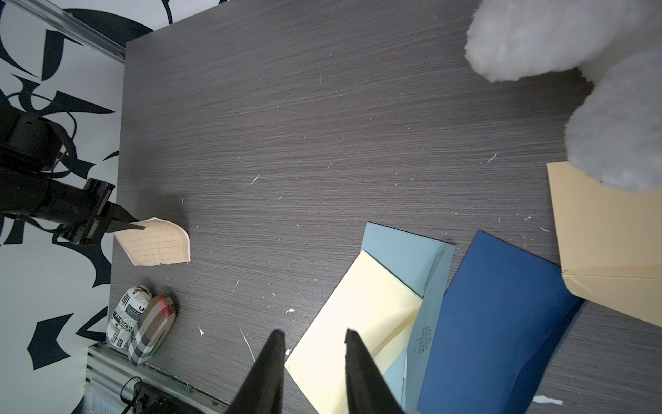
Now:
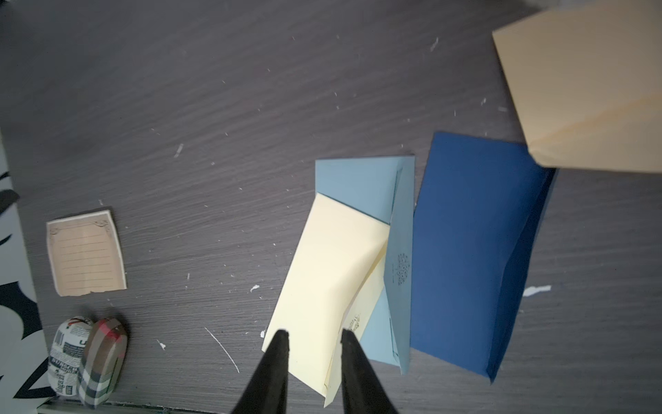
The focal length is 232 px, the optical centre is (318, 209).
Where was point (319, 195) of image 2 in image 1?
[363, 251]
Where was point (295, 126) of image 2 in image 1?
[356, 189]
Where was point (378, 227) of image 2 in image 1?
[410, 296]
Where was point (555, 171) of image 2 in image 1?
[584, 301]
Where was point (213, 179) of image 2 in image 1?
[277, 210]
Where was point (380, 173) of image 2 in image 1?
[421, 250]
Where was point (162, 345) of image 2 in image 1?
[201, 331]
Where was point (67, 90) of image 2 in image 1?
[179, 107]
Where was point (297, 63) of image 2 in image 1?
[369, 139]
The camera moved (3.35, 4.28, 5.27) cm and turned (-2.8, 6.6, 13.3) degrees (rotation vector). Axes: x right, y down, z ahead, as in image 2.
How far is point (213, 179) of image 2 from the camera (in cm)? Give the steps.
Match in image 1: (277, 210)
Lens distortion: small
Without the rotation = (277, 210) rotated by (2.8, -6.6, -13.3) degrees = (249, 211)
Shift in x = 249 − 213 = 36 px
Pixels from centre = 249 − 318 = -69 px
Depth = (focal length × move right − pixels from centre × move ahead) / shift = (232 × 3.35 − (-69) × 5.27) / 36 = (777.2 − (-363.63)) / 36 = 1140.83 / 36 = 31.7 cm
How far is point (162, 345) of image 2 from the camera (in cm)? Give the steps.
Match in image 1: (201, 331)
Lens distortion: small, but non-square pixels can throw off triangulation
Depth ≈ 37.3 cm
